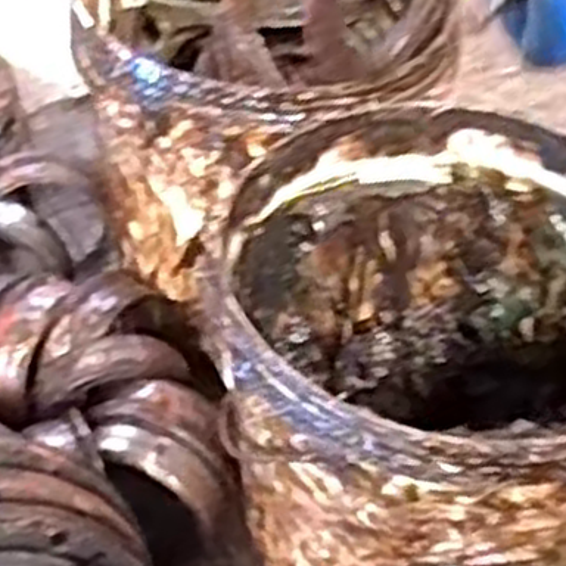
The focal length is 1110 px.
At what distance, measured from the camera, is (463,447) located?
0.573 metres

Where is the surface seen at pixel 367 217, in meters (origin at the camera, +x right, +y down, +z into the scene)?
(0.064, -0.049, 0.825)

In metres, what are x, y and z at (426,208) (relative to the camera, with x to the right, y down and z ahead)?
(0.107, -0.055, 0.820)

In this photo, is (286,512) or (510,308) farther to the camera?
(510,308)

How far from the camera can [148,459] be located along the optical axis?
2.599 feet

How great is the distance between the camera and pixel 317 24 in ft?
1.940

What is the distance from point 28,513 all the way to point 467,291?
1.226ft

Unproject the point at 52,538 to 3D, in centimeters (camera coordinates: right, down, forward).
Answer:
(-13.9, 15.5, 67.9)

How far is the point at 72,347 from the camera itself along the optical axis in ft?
2.888

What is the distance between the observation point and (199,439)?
81.4cm

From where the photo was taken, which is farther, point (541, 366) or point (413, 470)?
point (541, 366)

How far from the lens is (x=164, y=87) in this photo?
783 millimetres

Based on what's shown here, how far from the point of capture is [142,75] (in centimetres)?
78.8

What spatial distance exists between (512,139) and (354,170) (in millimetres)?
113

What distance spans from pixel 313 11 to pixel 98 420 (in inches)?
14.88

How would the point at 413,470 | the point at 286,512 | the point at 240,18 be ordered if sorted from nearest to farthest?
1. the point at 413,470
2. the point at 286,512
3. the point at 240,18

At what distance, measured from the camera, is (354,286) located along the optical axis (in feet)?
2.824

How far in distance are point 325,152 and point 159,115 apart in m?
0.123

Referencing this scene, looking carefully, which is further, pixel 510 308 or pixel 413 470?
pixel 510 308

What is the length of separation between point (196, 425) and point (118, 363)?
83 millimetres

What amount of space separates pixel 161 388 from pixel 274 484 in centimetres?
16.8

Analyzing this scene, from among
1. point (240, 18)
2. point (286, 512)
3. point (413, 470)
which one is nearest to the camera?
point (413, 470)

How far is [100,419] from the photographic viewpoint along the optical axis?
83.2cm
